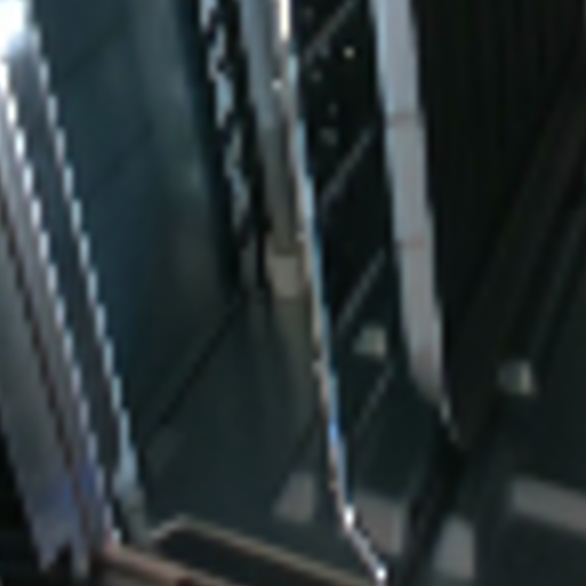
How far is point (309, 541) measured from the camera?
0.264 meters

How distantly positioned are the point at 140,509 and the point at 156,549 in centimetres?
1.3

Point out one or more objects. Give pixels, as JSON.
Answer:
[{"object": "open oven", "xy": [533, 228]}]

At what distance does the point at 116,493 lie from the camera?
0.936 ft

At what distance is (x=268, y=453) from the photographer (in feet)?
0.946

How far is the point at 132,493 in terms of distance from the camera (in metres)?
0.289

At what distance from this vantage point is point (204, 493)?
0.284 meters

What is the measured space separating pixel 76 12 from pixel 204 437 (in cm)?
9.8

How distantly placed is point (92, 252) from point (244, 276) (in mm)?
73

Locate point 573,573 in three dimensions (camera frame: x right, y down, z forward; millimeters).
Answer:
(69, 52, 241)

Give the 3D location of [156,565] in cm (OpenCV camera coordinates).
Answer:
(-3.7, 5.6, 27.4)

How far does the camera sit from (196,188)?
0.313 meters

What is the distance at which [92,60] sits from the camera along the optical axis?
269mm

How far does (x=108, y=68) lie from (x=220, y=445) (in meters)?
0.087

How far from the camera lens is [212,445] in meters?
0.296
